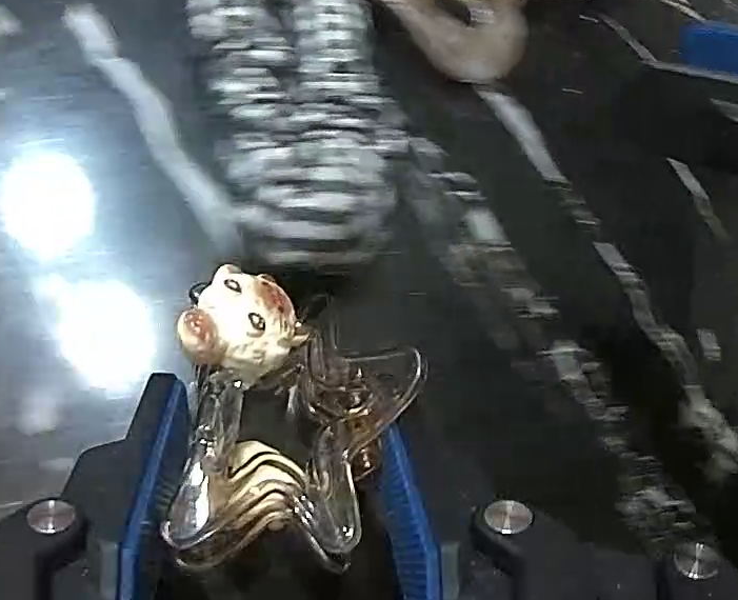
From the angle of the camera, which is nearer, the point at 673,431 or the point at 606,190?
the point at 673,431

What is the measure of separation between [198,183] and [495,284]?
0.251ft

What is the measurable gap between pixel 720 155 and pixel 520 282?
0.211ft

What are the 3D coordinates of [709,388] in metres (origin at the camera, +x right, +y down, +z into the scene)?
(0.100, 0.028, 0.169)

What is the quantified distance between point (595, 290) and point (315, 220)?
89 mm

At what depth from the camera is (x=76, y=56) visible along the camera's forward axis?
0.489ft

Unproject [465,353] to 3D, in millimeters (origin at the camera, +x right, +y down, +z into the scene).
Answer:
(23, 13, 150)

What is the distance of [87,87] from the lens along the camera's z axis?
147mm

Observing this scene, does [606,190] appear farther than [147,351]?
Yes

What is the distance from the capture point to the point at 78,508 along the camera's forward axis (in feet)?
0.251

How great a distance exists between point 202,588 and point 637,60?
22.3 centimetres

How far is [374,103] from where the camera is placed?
0.145 m

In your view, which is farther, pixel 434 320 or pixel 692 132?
pixel 434 320

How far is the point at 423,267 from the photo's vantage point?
0.156 meters

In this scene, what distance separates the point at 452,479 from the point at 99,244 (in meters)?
0.090

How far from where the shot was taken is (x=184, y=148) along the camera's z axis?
0.148 metres

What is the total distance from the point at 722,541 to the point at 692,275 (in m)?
0.080

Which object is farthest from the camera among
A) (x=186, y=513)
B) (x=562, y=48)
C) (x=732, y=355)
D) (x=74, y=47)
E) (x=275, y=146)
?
(x=562, y=48)

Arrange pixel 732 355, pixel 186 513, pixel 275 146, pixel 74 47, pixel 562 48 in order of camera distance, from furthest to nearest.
pixel 562 48 > pixel 732 355 > pixel 74 47 > pixel 275 146 > pixel 186 513

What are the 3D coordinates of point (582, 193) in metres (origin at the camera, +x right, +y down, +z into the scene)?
(0.063, -0.030, 0.181)

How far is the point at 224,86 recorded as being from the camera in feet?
0.454

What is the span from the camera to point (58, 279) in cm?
12.7

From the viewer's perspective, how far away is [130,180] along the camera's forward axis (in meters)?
0.141
